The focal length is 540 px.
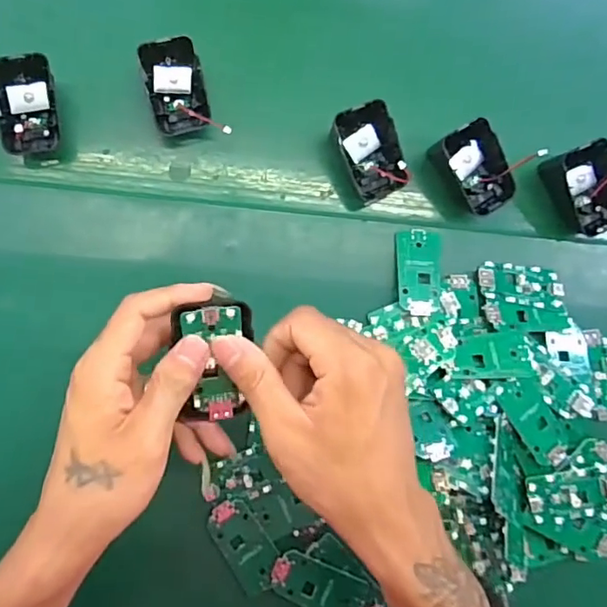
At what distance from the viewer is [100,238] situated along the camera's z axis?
380mm

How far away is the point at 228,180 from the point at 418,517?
25.4cm

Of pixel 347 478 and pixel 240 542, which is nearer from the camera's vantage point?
pixel 347 478

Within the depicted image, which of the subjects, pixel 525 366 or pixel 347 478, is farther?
pixel 525 366

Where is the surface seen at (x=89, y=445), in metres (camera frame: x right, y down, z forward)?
(-0.105, 0.065, 0.263)

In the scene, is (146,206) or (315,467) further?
(146,206)

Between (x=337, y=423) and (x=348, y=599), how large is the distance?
7.25 inches

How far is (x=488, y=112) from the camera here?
2.103 feet

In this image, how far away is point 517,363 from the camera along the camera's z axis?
40.7 centimetres

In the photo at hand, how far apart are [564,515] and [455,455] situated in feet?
0.287

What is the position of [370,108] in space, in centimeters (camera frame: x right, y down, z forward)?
(4.8, -14.8, 38.4)

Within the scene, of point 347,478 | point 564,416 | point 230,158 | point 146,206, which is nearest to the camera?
point 347,478

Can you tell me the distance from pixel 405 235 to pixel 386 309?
0.188ft

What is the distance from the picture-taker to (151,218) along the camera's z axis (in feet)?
1.231

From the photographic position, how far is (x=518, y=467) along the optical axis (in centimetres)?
41.3

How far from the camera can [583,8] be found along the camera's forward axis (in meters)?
0.537

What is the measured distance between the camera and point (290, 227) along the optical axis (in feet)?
1.301

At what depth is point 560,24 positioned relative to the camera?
56.0cm

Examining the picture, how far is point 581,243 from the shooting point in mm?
445

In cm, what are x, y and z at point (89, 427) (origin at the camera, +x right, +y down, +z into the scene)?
(-10.6, 5.7, 26.4)

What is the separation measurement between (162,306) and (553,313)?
11.58 inches

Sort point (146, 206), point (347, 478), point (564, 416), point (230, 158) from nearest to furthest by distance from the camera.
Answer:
point (347, 478), point (146, 206), point (564, 416), point (230, 158)

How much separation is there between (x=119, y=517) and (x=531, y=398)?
287 mm
